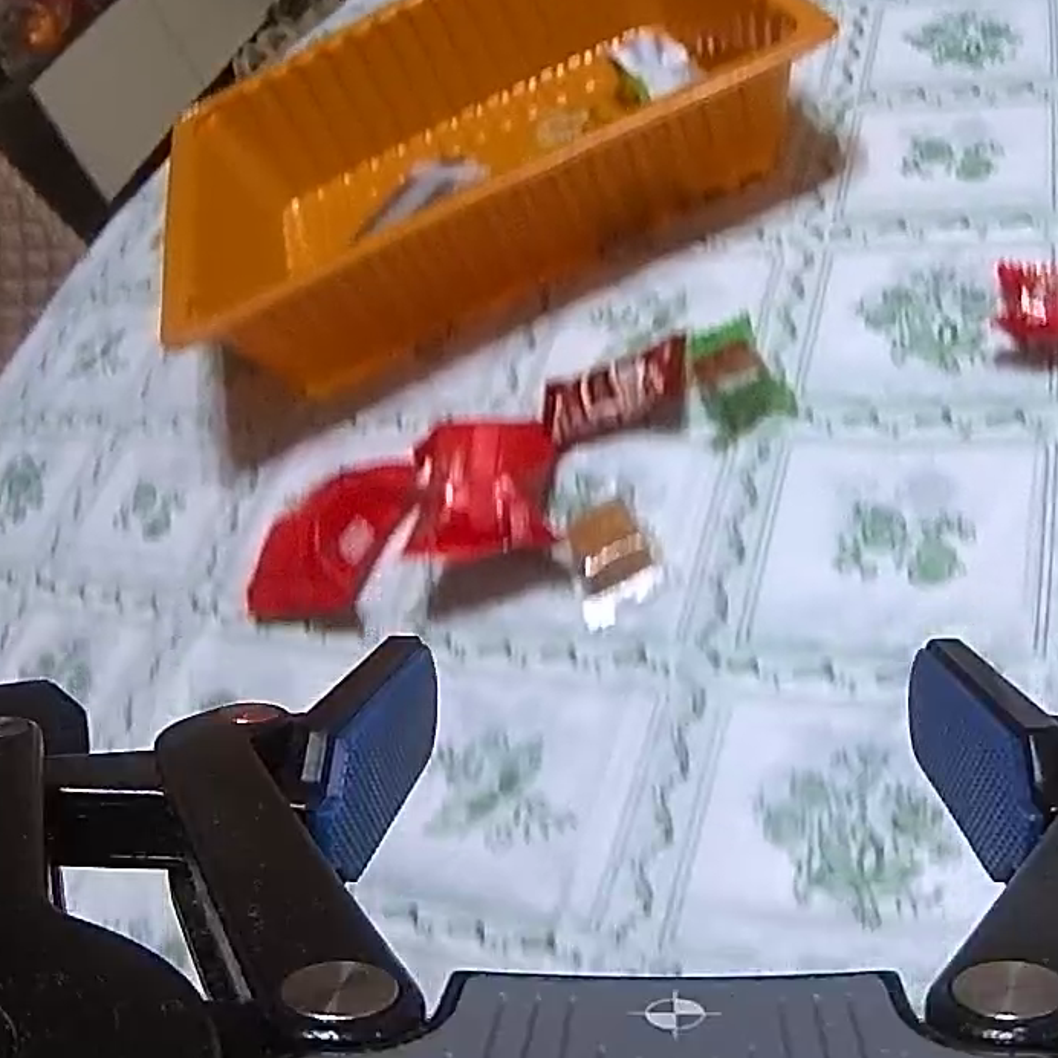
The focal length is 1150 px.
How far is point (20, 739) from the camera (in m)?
0.080
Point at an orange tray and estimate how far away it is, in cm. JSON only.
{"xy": [280, 173], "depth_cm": 54.5}
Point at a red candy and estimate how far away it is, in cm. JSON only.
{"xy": [485, 477], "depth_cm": 34.3}
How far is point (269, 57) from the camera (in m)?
2.382
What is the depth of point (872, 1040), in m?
0.054
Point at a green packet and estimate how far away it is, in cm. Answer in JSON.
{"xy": [739, 387], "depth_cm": 35.9}
